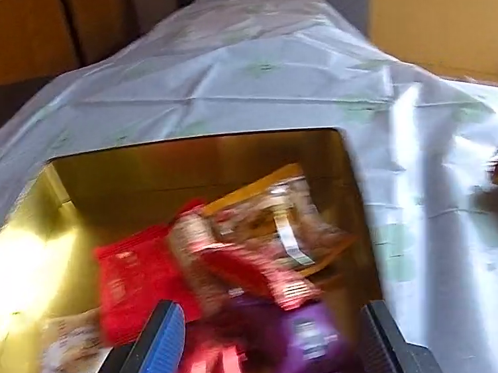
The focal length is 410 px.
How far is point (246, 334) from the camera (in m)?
0.212
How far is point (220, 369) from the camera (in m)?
0.184
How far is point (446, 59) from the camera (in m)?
0.916
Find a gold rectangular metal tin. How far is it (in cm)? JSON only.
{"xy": [38, 270], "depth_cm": 30.3}
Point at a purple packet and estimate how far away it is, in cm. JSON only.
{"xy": [306, 354], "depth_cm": 19.4}
